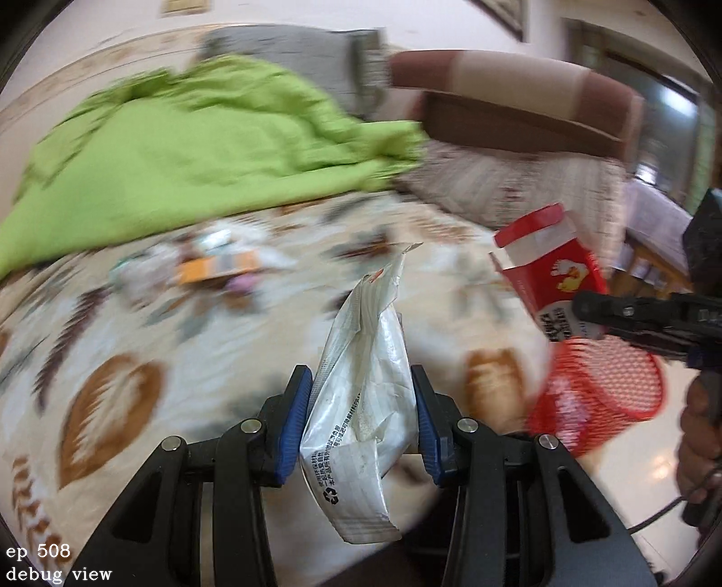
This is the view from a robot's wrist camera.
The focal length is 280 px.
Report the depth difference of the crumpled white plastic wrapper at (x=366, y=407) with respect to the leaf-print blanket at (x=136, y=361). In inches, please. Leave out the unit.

-4.6

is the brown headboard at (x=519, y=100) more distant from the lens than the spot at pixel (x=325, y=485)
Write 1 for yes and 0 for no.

1

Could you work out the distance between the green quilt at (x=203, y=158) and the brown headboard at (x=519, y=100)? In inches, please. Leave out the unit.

32.7

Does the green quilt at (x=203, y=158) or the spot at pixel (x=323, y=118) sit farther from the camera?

spot at pixel (x=323, y=118)

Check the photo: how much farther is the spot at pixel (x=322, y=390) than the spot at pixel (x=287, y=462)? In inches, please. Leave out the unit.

1.1

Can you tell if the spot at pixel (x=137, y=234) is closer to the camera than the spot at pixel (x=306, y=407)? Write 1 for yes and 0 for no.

0

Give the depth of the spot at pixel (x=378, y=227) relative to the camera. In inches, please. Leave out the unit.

19.8

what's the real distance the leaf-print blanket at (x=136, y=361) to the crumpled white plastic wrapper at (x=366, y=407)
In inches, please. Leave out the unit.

10.2

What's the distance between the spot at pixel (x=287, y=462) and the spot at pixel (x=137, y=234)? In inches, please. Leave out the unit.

22.3

